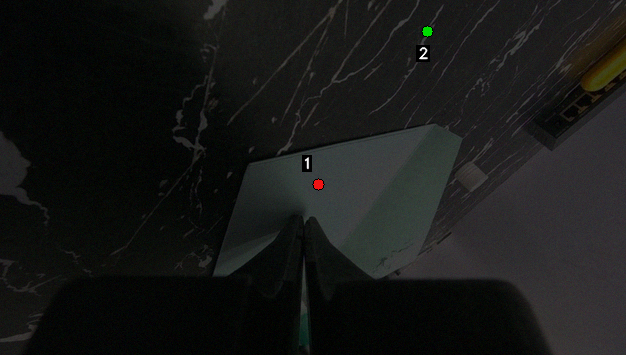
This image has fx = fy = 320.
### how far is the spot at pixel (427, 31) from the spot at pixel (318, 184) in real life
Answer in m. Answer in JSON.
{"estimate_m": 0.067}

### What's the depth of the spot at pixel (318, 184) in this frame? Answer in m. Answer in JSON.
{"estimate_m": 0.132}

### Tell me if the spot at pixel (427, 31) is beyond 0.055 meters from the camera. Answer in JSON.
{"estimate": true}

